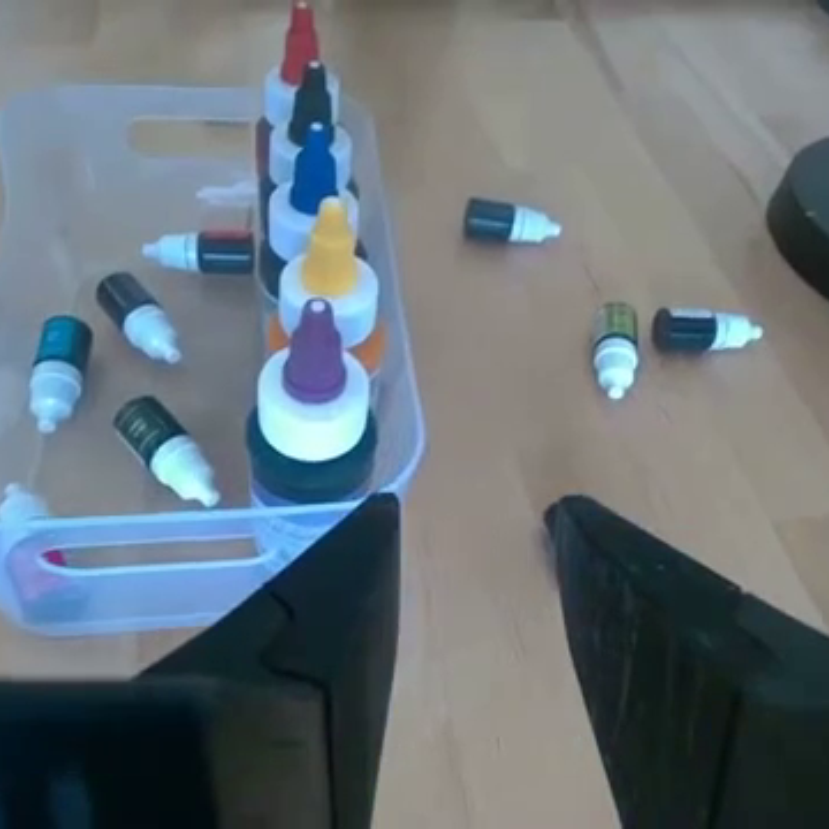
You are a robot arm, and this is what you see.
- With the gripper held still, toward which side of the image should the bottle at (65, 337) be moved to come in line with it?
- Right.
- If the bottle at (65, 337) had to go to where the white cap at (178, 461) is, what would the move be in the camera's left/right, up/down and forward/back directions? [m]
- Right by 0.053 metres, down by 0.046 metres, back by 0.029 metres.
